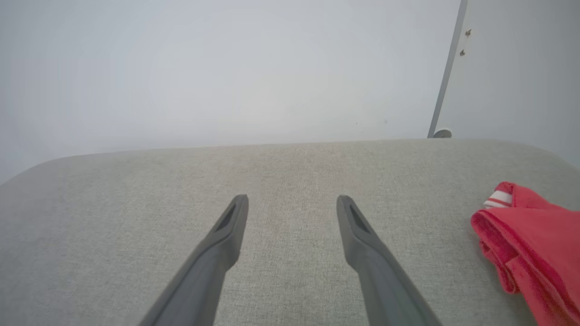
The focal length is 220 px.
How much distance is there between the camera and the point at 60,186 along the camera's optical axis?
39.4 cm

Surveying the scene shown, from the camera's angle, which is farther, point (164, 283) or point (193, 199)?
point (193, 199)

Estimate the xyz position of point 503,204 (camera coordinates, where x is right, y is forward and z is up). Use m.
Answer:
(0.211, 0.212, -0.041)

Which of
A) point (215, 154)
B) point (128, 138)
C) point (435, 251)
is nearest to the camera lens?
point (435, 251)

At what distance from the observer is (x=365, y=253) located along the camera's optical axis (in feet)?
0.24

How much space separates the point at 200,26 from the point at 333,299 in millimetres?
537

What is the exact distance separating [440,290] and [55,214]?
496mm

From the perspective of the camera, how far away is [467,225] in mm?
216

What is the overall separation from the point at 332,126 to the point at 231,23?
1.028ft

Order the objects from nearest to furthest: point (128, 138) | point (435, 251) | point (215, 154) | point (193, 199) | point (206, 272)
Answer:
1. point (206, 272)
2. point (435, 251)
3. point (193, 199)
4. point (215, 154)
5. point (128, 138)

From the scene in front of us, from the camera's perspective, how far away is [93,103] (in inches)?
23.79

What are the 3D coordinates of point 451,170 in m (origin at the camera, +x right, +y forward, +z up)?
(0.213, 0.289, -0.011)

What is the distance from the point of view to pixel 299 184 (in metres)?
0.29

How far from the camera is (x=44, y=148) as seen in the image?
0.74 meters

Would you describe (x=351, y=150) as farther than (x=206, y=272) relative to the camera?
Yes

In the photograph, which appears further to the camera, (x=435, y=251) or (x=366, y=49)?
(x=366, y=49)

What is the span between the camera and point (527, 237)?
156mm

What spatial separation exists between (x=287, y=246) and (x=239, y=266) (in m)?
0.05

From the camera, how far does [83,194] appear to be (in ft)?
1.17

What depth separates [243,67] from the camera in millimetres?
496

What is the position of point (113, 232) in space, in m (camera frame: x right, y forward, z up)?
(-0.218, 0.268, -0.085)

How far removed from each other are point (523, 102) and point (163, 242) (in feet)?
2.44

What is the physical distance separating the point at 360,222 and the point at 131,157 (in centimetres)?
50.1
